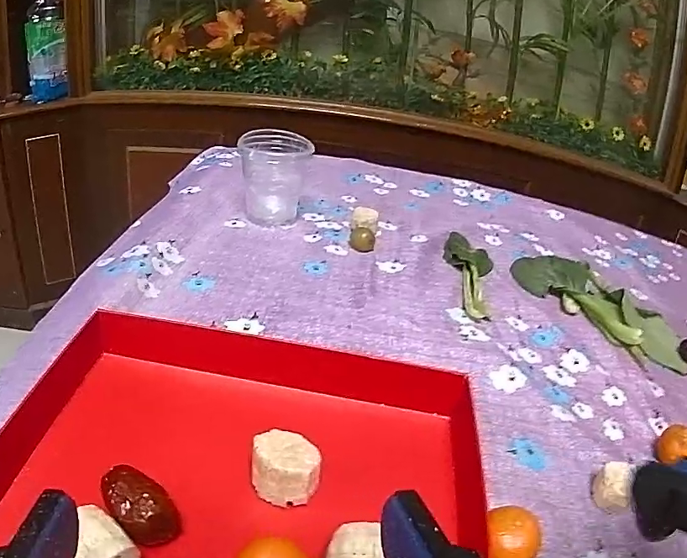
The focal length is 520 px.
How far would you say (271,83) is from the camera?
4.407 ft

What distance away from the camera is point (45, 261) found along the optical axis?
140.1 cm

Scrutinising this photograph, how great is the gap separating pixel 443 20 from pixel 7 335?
163.2 cm

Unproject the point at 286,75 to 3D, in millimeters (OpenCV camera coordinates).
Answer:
(-132, -564, 1345)

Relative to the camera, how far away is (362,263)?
478 millimetres

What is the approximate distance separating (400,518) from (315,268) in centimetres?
36.4

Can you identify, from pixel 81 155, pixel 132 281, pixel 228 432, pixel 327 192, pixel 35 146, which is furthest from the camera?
pixel 81 155

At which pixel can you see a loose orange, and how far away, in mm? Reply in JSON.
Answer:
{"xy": [512, 539], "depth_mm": 210}

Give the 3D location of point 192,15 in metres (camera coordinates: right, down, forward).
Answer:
(-0.370, -0.744, 1.259)

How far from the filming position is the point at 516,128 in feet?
4.591

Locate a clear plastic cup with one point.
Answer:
(273, 177)

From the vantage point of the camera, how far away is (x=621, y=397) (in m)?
0.362

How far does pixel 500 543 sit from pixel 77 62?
1.493 metres

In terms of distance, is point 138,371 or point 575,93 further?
point 575,93

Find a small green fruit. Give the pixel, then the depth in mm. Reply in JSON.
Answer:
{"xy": [361, 238], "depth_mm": 499}

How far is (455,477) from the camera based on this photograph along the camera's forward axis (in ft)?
0.872

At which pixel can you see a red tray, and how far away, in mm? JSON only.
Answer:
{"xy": [284, 350], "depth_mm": 300}

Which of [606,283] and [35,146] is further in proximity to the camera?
[35,146]

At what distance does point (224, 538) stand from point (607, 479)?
0.736 ft

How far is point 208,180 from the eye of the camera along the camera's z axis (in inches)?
23.52

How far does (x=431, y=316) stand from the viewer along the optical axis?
16.46 inches
